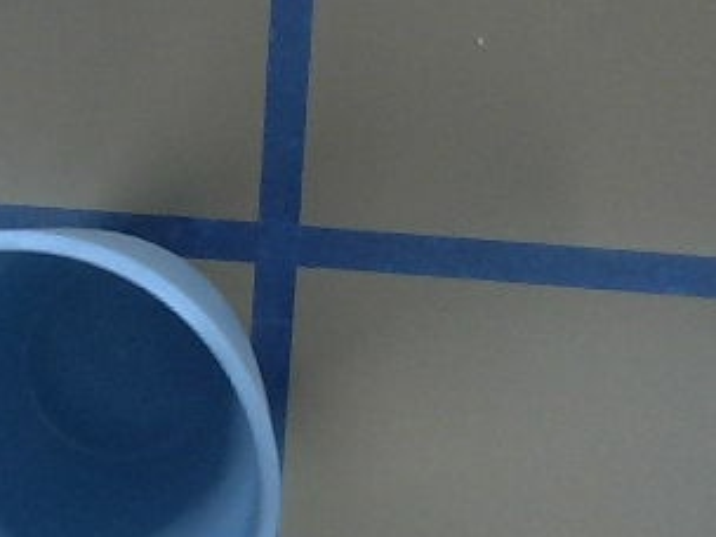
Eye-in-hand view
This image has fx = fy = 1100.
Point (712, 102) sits ten inches from the camera.
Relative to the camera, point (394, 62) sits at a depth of ten inches.
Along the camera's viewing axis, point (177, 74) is ten inches out.
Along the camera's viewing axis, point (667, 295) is eleven inches out.
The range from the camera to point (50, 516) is nine inches.
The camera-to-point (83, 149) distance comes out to ten inches.
